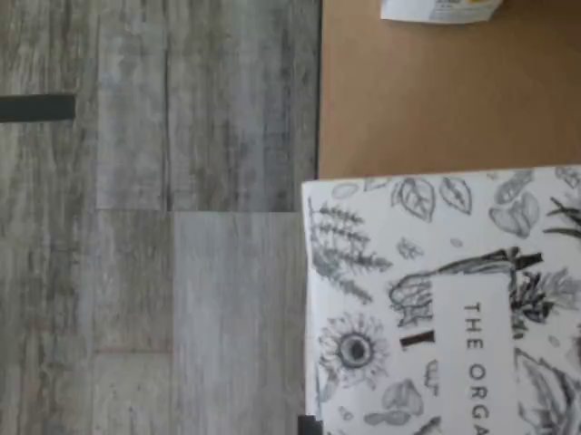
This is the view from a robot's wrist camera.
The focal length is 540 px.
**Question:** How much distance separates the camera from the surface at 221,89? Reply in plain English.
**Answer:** Roughly 0.379 metres.

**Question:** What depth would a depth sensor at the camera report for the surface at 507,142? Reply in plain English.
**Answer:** 0.297 metres, roughly.

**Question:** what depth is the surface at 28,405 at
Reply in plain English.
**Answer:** 0.375 metres or so.

